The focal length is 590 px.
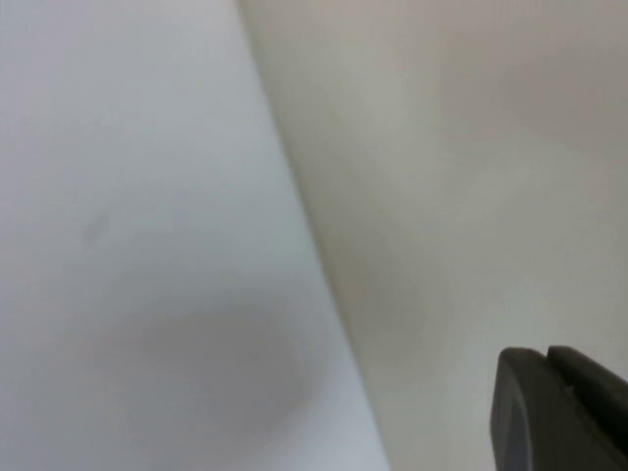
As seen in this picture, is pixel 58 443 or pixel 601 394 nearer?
pixel 601 394

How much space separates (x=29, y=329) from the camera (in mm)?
162

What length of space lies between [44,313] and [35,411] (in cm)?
2.6

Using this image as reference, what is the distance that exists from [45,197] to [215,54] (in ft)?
0.211

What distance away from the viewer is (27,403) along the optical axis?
0.159m

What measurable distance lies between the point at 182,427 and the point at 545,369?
0.097 m

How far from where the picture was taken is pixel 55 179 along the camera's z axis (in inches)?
6.66

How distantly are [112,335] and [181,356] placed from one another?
19 mm

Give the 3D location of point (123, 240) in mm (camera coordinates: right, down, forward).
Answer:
(-52, -1, 165)

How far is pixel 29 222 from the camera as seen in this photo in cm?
16.7

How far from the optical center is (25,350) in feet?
0.529

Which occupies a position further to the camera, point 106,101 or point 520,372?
point 106,101

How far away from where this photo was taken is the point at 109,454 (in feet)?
0.509

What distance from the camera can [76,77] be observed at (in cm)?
17.4

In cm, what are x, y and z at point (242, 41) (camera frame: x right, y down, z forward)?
(-2.1, -6.2, 18.3)

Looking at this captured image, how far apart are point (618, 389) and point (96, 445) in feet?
0.410

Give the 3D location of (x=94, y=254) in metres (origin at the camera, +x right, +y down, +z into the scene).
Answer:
(-0.060, 0.003, 0.165)

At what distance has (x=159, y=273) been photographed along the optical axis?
164 mm

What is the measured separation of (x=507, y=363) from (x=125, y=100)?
12.7 centimetres

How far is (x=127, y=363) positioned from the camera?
0.159 metres

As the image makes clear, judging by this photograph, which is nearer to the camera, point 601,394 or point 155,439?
point 601,394
